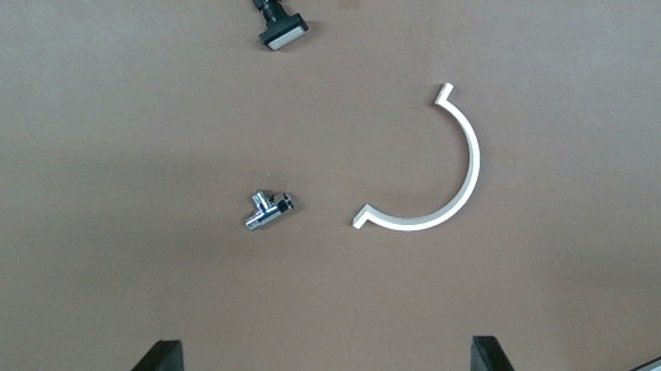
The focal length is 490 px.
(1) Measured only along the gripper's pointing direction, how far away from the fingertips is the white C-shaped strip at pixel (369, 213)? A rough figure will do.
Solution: roughly 41 centimeters
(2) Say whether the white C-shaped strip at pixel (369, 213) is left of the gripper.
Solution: no
